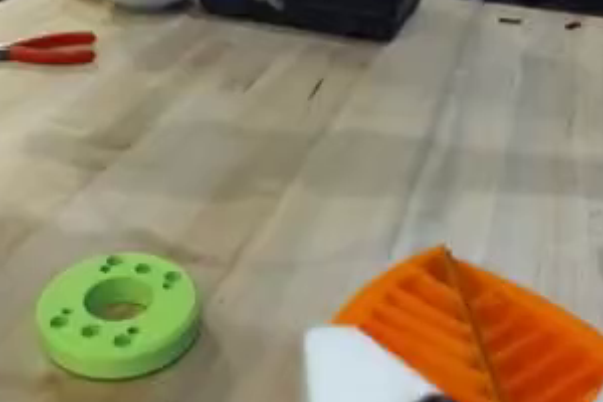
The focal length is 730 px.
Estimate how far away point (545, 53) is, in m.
0.780
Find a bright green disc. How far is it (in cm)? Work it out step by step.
Location: (117, 312)
Edge pixels: (37, 316), (197, 316)
Apparent size = 197 - 37 = 160 px
Real size ≈ 8.5 cm
Depth = focal length · real size / apparent size = 730 · 8.5 / 160 = 38.8 cm
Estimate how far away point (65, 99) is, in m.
0.656
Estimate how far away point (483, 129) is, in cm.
62.9
